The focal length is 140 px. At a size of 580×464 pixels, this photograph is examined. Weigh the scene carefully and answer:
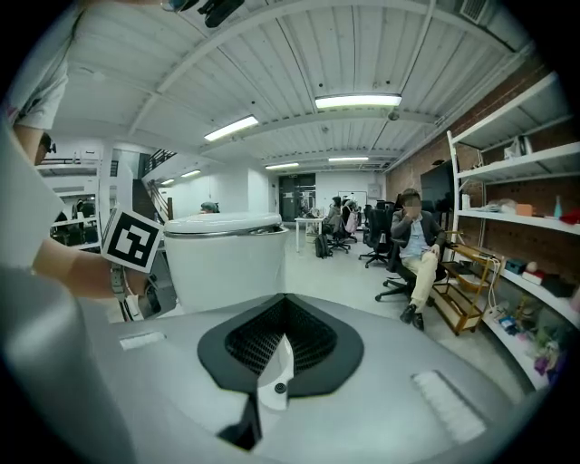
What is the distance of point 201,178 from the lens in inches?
185.47

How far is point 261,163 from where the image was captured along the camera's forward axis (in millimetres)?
4720

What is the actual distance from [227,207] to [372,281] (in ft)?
15.417

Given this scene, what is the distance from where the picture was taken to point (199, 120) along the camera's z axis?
2.019m

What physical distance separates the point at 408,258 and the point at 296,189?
14.484 ft

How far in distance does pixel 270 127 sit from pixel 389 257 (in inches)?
122.46

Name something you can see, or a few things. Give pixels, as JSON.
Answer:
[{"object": "kettle", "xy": [226, 258]}]

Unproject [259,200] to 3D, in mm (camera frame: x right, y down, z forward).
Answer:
(-1016, -1029, 4832)

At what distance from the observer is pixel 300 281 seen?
71.72 inches

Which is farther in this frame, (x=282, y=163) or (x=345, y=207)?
(x=282, y=163)

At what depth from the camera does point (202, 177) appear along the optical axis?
15.387ft

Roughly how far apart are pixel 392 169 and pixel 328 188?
2408 mm

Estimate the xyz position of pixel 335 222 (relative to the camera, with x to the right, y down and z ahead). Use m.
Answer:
(1.024, -0.146, 2.846)

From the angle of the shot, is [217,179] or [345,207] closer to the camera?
[345,207]

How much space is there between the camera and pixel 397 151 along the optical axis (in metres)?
3.219

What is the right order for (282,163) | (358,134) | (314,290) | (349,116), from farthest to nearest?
1. (282,163)
2. (358,134)
3. (349,116)
4. (314,290)

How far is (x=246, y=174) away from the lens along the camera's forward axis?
4219 millimetres

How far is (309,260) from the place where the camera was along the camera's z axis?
8.319ft
